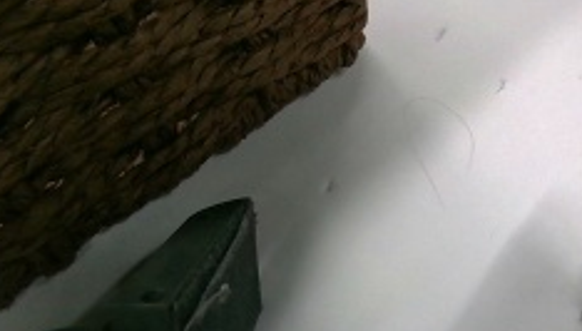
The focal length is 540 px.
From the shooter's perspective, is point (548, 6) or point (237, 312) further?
point (548, 6)

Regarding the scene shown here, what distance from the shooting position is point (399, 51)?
0.137m

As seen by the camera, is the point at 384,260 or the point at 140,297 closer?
the point at 140,297

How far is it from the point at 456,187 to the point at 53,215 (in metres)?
0.078

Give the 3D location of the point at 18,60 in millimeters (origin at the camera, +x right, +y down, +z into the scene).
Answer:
(-38, -15, 85)

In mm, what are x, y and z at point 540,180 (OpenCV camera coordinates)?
(54, 3, 111)

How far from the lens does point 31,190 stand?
9.7 centimetres

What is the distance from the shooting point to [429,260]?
0.105 meters

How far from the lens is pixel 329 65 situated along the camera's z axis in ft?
0.418

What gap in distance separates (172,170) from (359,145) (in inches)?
1.59

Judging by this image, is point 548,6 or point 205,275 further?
point 548,6

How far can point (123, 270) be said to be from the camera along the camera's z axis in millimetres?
112

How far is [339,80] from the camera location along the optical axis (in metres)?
0.133

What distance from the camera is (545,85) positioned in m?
0.125

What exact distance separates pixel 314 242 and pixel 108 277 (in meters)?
0.041

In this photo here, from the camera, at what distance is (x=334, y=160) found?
0.396 feet

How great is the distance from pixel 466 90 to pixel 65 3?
0.086m

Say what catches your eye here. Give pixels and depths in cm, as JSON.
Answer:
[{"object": "counter", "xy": [441, 212], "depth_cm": 11.0}]
